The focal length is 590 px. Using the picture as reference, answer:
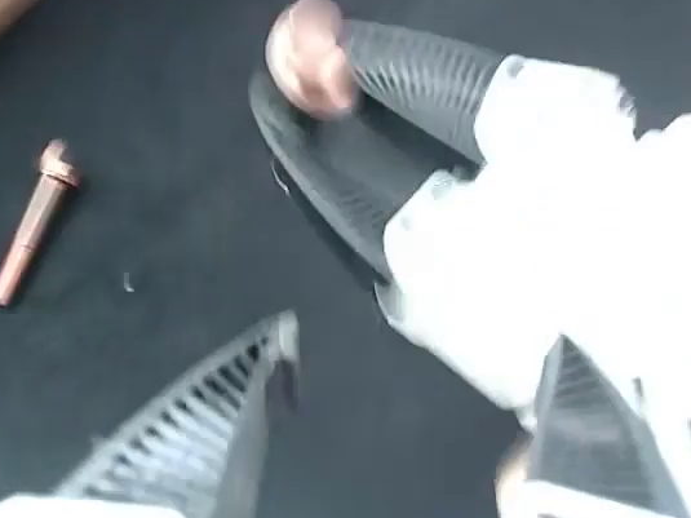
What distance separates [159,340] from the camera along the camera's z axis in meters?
0.281

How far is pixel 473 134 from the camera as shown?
0.502 ft

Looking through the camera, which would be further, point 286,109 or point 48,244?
point 48,244

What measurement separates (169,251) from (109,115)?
8.0 centimetres

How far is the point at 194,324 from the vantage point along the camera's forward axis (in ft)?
0.935

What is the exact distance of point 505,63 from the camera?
15.6 cm

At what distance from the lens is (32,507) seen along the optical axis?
0.075 m

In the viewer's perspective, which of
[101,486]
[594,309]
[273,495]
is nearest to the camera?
[101,486]

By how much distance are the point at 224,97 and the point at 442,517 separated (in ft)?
0.783

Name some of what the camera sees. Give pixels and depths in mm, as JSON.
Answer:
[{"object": "loose bolt", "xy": [32, 218], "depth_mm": 277}]

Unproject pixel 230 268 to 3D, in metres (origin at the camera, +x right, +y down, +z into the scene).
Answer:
(-0.058, 0.005, 0.294)

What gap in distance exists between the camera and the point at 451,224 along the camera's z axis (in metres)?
0.143

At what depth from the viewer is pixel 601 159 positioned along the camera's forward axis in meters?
0.138

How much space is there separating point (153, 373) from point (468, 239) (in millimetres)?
190

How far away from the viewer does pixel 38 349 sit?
0.892 ft

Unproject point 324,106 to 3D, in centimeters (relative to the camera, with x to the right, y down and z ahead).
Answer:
(-0.5, -4.0, 15.4)

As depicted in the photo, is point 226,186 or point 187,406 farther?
point 226,186
